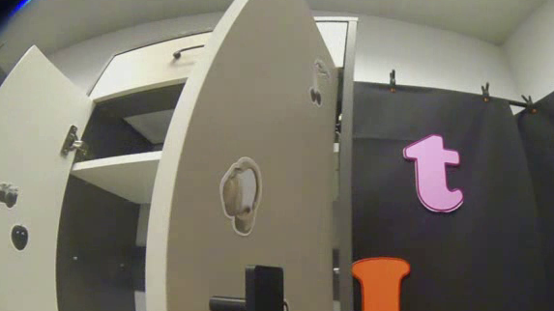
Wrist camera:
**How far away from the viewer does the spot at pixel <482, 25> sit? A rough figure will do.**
181 centimetres.

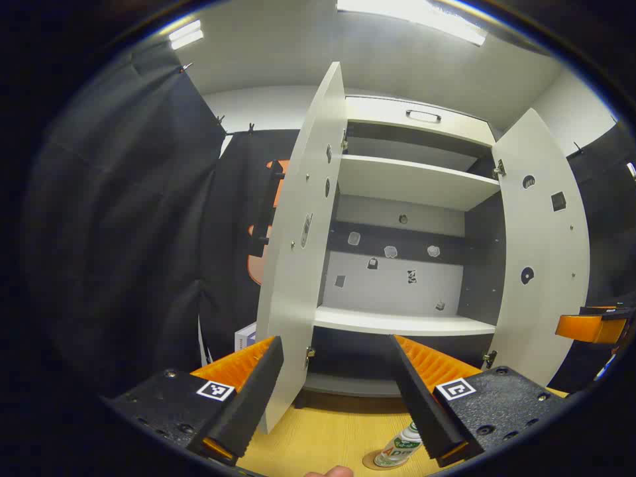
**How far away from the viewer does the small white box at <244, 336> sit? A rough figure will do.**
45 centimetres.

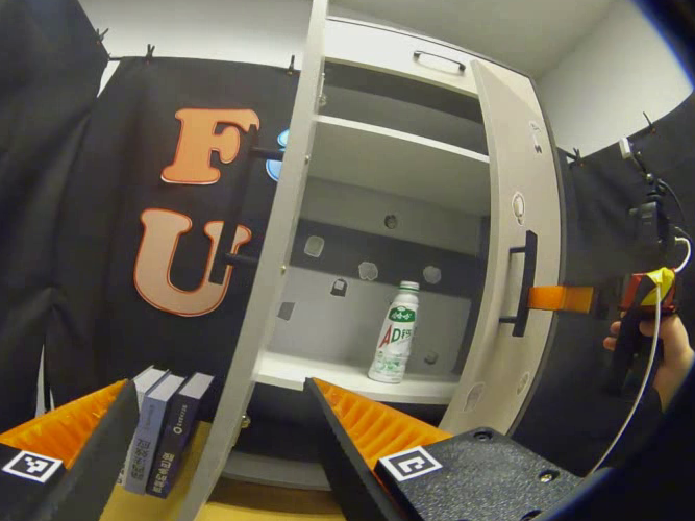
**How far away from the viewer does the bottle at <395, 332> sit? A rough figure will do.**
57 centimetres.

